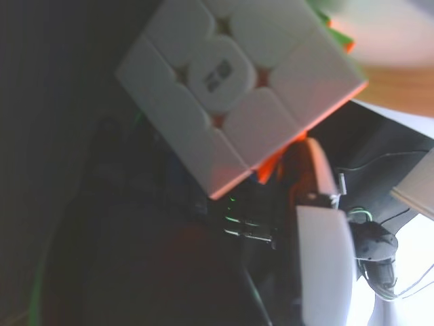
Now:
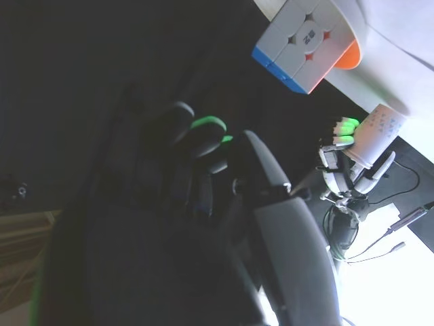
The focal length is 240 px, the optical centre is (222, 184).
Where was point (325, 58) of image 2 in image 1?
moved
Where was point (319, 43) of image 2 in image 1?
moved
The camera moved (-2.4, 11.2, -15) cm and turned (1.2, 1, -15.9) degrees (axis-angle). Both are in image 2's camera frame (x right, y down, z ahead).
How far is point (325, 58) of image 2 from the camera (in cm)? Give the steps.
Same point in image 1: it moved, so can't triangulate
Estimated depth ≈ 21.9 cm
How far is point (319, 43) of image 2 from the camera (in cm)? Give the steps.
Same point in image 1: it moved, so can't triangulate
Estimated depth ≈ 21.4 cm
